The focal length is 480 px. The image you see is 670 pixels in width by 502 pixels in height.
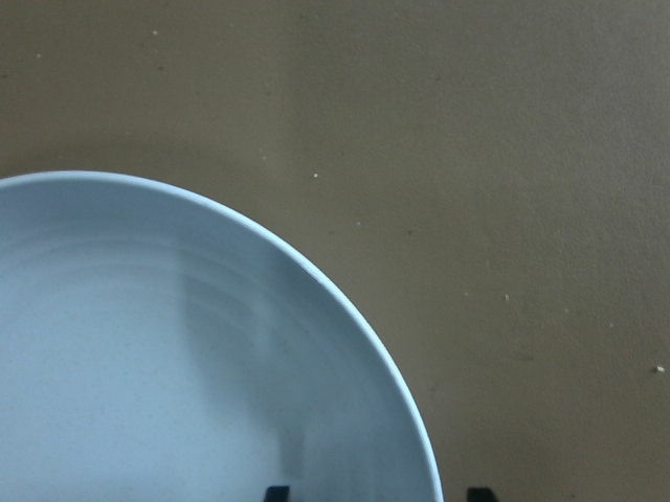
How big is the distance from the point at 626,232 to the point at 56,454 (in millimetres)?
216

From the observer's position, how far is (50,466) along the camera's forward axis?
0.588 feet

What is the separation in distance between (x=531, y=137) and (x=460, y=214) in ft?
0.111

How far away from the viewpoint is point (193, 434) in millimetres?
174

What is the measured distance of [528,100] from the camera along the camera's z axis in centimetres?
15.8

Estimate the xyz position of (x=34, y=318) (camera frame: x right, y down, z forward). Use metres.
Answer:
(-0.108, 0.025, 0.173)

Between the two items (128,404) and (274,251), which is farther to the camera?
(128,404)

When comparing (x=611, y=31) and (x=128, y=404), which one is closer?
(x=611, y=31)

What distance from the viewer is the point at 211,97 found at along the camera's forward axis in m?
0.170

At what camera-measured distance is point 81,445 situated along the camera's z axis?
0.583ft

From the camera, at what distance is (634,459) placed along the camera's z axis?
0.164 m

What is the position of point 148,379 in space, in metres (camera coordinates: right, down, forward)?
(-0.068, 0.047, 0.174)

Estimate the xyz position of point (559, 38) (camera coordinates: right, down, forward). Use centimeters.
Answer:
(7.2, -6.8, 15.6)

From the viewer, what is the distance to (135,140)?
174mm

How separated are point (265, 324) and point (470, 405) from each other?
77mm

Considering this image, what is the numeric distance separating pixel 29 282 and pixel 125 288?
0.109ft

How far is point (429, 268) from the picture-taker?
0.546ft

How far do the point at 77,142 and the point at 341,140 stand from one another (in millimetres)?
97

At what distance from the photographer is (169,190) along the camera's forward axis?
0.477 ft

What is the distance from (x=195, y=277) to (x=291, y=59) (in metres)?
0.082

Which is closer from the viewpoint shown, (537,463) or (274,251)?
(274,251)
